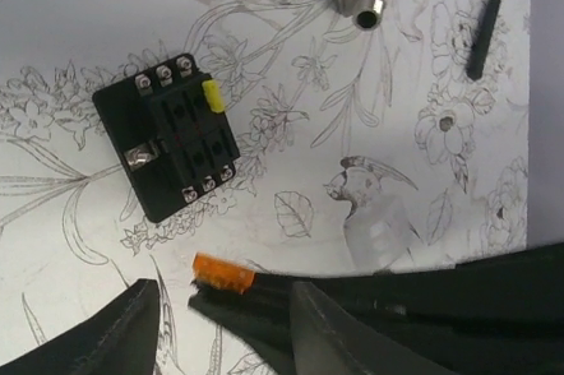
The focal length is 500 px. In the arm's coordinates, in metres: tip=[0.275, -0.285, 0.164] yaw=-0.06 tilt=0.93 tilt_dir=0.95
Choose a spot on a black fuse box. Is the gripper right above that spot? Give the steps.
Black fuse box: at (165, 120)
Where the gripper would land: (52, 232)
Offset right in the picture ~ 0.059 m
Offset up in the picture ~ 0.063 m
Picture right, in the arm's axes = (cos(yaw), sin(yaw)) = (cos(-0.06), sin(-0.06)) = (0.998, -0.060)
Picture up, in the arm's axes = (-sin(yaw), cos(yaw)) = (0.060, 0.998)
Move = offset right * picture right + offset up * picture up = 0.059 * (0.998, -0.060) + 0.063 * (0.060, 0.998) = (0.063, 0.059) m
Target = tip + move = (0.275, -0.285) + (0.063, 0.059) = (0.338, -0.226) m
Length of the move = sqrt(0.063**2 + 0.059**2) = 0.086 m
Lined up (within 0.02 m)? 0.086 >= 0.02, so no
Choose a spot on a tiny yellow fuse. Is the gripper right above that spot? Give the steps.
Tiny yellow fuse: at (209, 87)
Where the gripper would land: (52, 232)
Offset right in the picture ~ 0.084 m
Offset up in the picture ~ 0.082 m
Picture right, in the arm's axes = (cos(yaw), sin(yaw)) = (cos(-0.06), sin(-0.06)) = (0.998, -0.060)
Picture up, in the arm's axes = (-sin(yaw), cos(yaw)) = (0.060, 0.998)
Move = offset right * picture right + offset up * picture up = 0.084 * (0.998, -0.060) + 0.082 * (0.060, 0.998) = (0.089, 0.077) m
Target = tip + move = (0.275, -0.285) + (0.089, 0.077) = (0.364, -0.208) m
Length of the move = sqrt(0.089**2 + 0.077**2) = 0.118 m
Lined up (within 0.02 m)? 0.118 >= 0.02, so no
